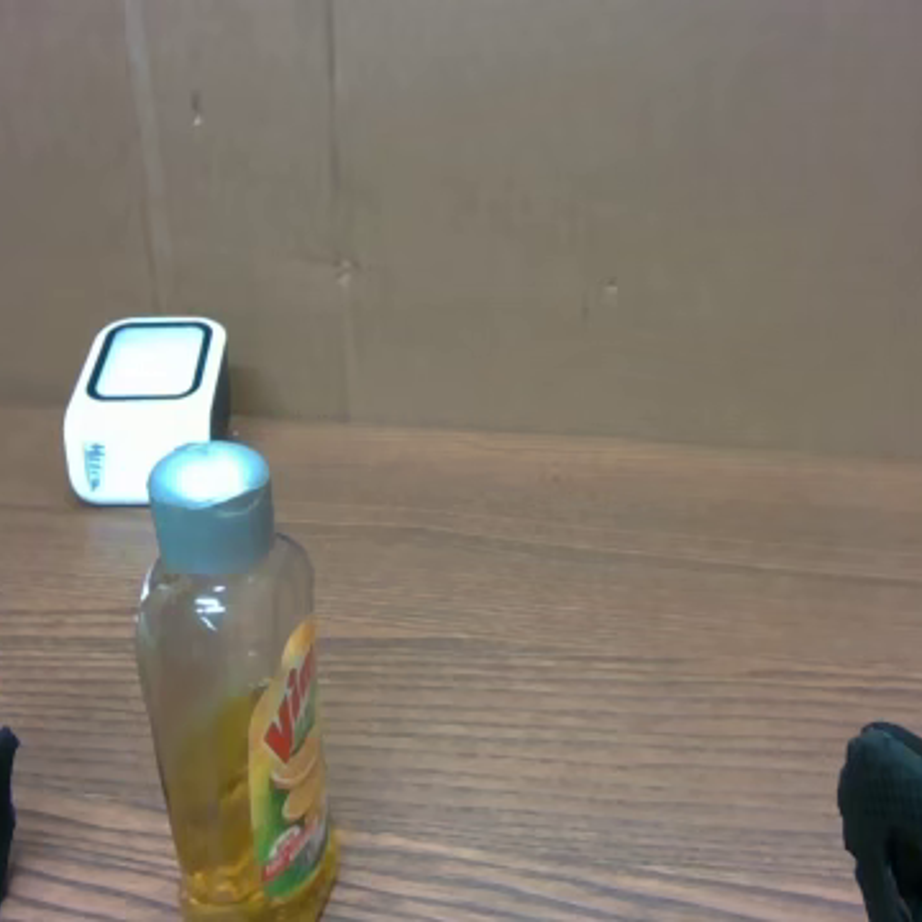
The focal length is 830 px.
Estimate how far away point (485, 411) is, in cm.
63.5
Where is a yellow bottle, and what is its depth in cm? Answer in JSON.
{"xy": [224, 626], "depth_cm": 21.5}
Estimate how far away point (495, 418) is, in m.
0.636
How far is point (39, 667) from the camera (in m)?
0.385
